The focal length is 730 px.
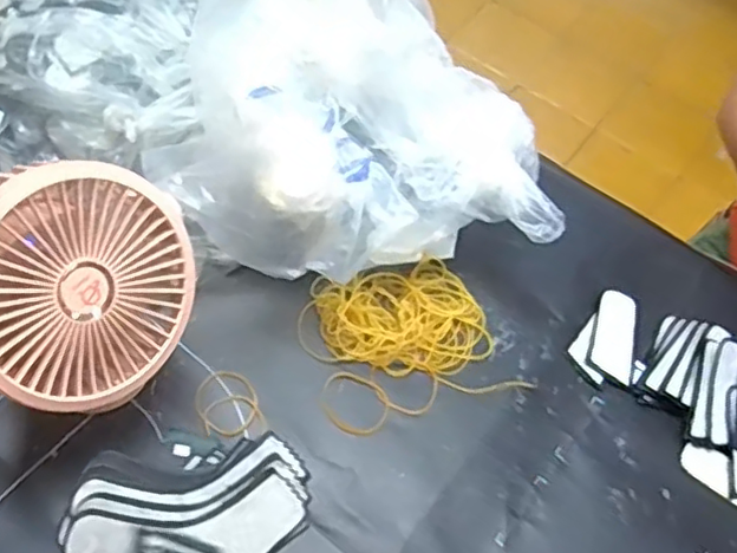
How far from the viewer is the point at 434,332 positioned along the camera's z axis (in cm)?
50.0

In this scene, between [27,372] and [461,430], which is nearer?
[27,372]

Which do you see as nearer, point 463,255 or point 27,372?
point 27,372

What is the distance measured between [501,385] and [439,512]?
97mm

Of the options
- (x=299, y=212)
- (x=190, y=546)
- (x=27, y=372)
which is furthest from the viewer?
(x=299, y=212)

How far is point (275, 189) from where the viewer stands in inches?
17.94

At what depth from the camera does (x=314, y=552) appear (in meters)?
0.421

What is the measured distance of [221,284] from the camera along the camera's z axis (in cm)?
50.6

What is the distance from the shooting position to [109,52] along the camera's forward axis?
1.581 ft

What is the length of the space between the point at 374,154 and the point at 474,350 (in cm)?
14.8

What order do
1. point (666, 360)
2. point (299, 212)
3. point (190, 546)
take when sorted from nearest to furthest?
point (190, 546) < point (299, 212) < point (666, 360)

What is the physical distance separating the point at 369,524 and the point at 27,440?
8.52 inches

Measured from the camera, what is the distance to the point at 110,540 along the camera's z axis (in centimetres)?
27.9

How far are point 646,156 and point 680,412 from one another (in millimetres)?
1246

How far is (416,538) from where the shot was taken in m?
0.433

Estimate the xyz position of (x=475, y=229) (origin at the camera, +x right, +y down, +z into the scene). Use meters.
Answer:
(0.077, -0.034, 0.560)

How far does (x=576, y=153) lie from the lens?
64.19 inches

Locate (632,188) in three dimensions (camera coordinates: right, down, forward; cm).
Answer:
(52.8, -17.6, 158.7)

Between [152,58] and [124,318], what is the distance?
0.699 ft

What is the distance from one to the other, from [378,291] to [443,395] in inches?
3.29

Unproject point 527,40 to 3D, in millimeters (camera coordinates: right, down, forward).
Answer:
(361, -548, 1801)

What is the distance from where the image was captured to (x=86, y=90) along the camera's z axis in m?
0.478
